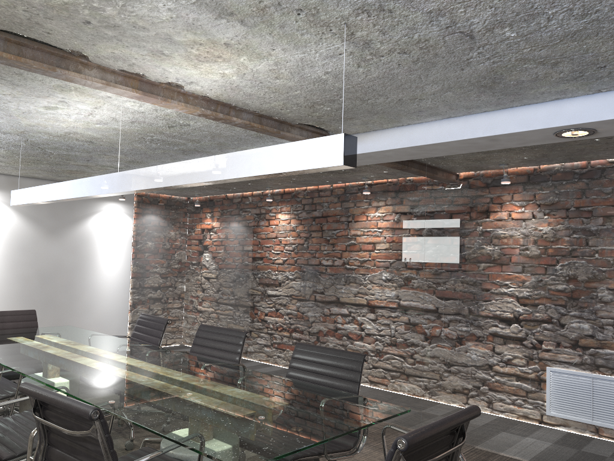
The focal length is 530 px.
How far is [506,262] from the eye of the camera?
12.3 ft

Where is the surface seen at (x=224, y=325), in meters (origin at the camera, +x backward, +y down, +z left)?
(-5.77, 1.02, 0.89)

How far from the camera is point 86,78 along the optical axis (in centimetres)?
236

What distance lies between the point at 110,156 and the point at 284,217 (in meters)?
1.69

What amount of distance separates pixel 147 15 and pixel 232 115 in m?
1.14

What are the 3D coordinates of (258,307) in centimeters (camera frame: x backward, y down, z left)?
(-542, 79, 49)

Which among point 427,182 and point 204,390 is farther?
point 427,182

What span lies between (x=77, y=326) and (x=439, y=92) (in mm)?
5618

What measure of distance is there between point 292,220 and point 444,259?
5.44 ft

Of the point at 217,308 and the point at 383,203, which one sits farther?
the point at 217,308

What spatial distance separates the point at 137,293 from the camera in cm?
700

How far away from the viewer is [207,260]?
19.8 ft

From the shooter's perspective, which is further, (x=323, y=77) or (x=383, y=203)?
(x=383, y=203)

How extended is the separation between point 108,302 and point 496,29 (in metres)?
6.19

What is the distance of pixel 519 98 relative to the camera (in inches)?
107

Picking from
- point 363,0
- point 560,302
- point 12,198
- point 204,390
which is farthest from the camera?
point 12,198

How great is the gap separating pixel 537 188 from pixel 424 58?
1.83 meters

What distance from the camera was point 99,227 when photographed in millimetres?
6843

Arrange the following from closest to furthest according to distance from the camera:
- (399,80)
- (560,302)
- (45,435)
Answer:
(45,435)
(399,80)
(560,302)

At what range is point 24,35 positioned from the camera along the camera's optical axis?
211 cm

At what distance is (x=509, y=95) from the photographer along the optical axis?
266 centimetres

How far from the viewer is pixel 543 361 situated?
3.54m

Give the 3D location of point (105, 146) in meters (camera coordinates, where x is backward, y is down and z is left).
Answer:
(-4.27, -0.67, 1.62)
